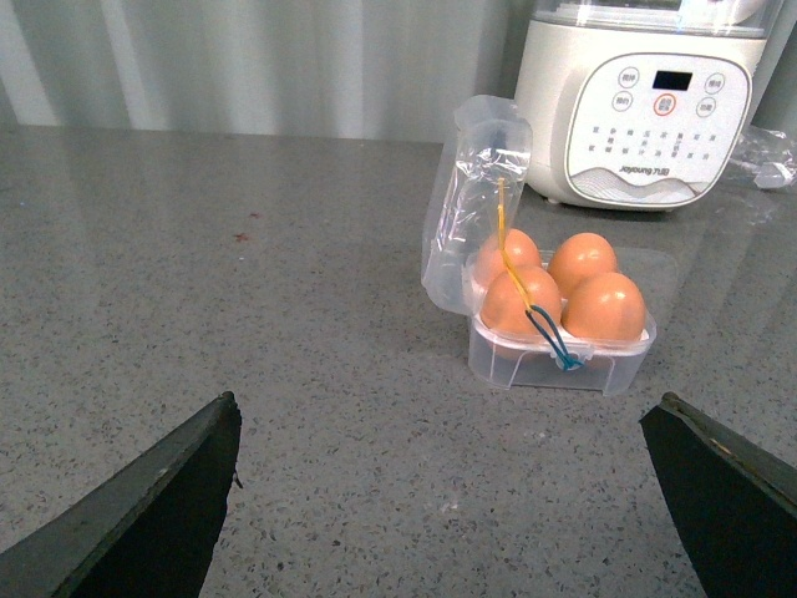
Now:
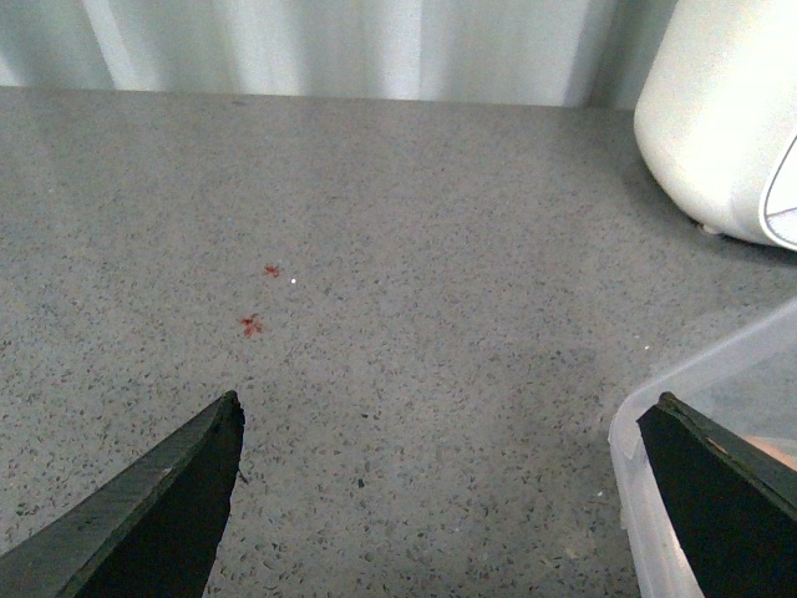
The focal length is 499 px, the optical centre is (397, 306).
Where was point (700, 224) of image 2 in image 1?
[546, 198]
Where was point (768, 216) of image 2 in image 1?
[571, 177]
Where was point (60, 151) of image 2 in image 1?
[93, 161]
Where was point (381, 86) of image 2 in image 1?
[335, 126]
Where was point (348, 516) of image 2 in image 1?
[293, 306]
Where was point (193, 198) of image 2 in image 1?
[195, 185]
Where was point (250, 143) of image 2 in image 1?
[236, 159]
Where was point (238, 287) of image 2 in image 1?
[228, 223]
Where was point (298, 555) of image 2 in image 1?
[263, 319]
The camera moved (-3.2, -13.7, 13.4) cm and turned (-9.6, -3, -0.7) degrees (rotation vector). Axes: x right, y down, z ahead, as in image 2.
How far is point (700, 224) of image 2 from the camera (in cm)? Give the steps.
Match in image 1: (546, 198)
Lens distortion: small
Without the rotation = (546, 198) rotated by (9.6, 3, 0.7) degrees = (586, 106)
Parallax in y = 106 − 224 = -118 px
Pixels from centre = 106 − 306 = -200 px
Depth = (focal length × move down − pixels from centre × move ahead) / parallax = (499 × (-13.7) − (-200) × 13.4) / (-118) = (-6836.3 − (-2680)) / (-118) = -4156.3 / (-118) = 35.2 cm
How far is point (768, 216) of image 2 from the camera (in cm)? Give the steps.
Match in image 1: (571, 177)
Lens distortion: small
Without the rotation = (571, 177) rotated by (9.6, 3, 0.7) degrees = (615, 82)
Parallax in x = 615 − 768 = -153 px
Pixels from centre = 615 − 397 = 218 px
Depth = (focal length × move right − pixels from centre × move ahead) / parallax = (499 × (-3.2) − 218 × 13.4) / (-153) = (-1596.8 − 2921.2) / (-153) = -4518 / (-153) = 29.5 cm
